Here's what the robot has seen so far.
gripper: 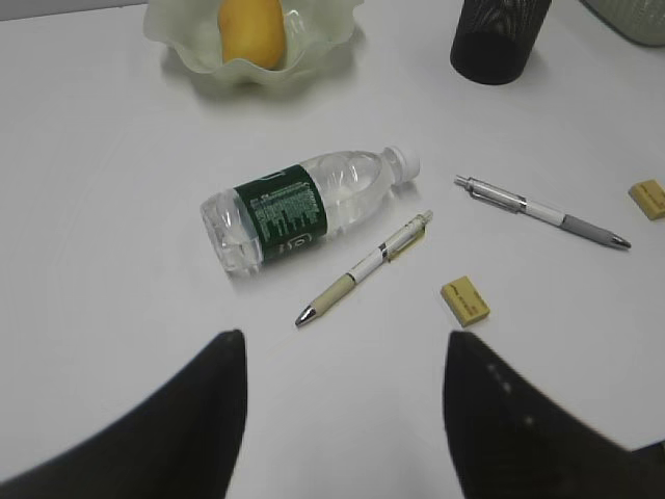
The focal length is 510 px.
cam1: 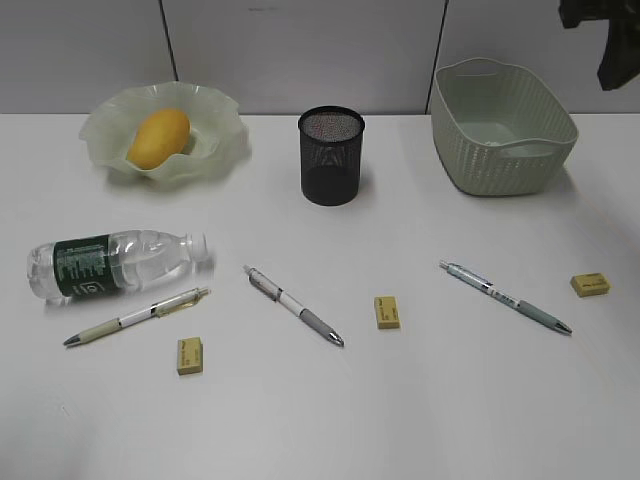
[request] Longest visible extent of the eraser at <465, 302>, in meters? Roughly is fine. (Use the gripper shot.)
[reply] My estimate is 0.03 metres.
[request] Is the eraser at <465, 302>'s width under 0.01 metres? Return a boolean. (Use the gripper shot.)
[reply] False
